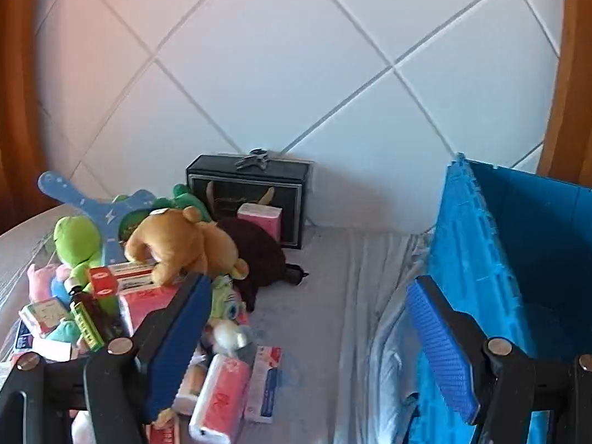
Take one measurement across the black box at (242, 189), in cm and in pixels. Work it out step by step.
Actual size ≈ 27.1 cm
Opposite edges: (185, 173), (305, 207)
Size in the image = sqrt((305 - 185)^2 + (207 - 173)^2) = 125 px
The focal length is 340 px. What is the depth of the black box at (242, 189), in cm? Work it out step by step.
Distance = focal length * actual size / size in the image = 340 * 27.1 / 125 = 73.7 cm
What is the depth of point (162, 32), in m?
0.711
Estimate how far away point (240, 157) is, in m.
0.793
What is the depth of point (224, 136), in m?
0.802
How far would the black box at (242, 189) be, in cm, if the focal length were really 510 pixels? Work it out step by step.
Distance = focal length * actual size / size in the image = 510 * 27.1 / 125 = 110.6 cm
